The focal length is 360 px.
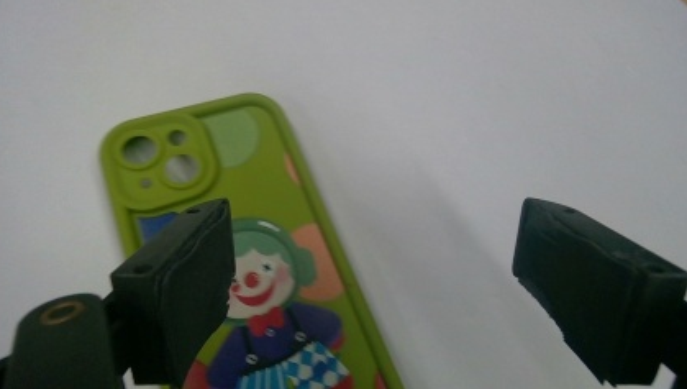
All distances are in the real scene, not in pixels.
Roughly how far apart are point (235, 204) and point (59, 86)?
9.7 centimetres

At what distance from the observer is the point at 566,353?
160mm

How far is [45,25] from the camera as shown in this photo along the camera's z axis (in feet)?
0.53

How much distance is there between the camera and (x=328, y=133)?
0.17 m

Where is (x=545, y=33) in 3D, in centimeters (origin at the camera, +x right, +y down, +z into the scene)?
(13.2, -10.5, 23.2)

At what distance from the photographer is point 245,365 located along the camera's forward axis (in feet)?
0.41

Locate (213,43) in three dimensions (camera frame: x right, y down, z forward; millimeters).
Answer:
(-65, -76, 178)

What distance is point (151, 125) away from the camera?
0.15 metres

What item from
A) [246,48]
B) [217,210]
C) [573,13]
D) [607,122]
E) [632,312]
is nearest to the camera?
[632,312]

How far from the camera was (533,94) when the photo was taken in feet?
0.69

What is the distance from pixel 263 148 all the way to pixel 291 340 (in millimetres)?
79

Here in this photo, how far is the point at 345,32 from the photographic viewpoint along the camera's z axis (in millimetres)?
198

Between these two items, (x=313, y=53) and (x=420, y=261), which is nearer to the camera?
(x=420, y=261)

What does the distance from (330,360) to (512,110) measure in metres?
0.17

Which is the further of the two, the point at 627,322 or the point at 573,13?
the point at 573,13

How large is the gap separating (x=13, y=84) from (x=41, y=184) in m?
0.05

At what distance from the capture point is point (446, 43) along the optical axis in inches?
8.30
